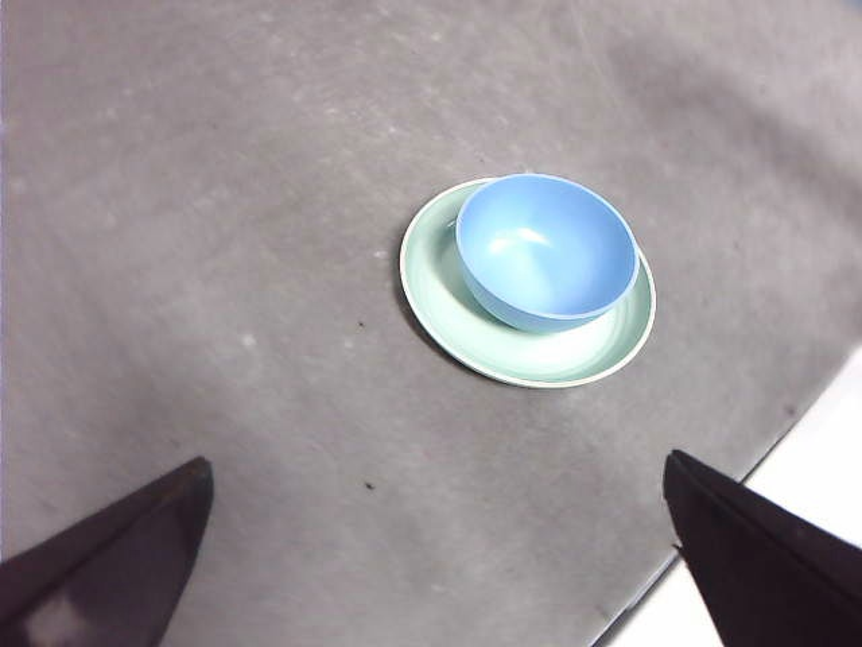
Should the hand be moved left or right to match up with the green plate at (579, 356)?
Answer:
Right.
how much distance between gripper fingers and the blue bowl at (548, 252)
Give it in cm.
Answer:
40.0 centimetres.
By how much should the gripper move forward to bring its tips level with the green plate? Give it in cm.
Answer:
31.9 centimetres.
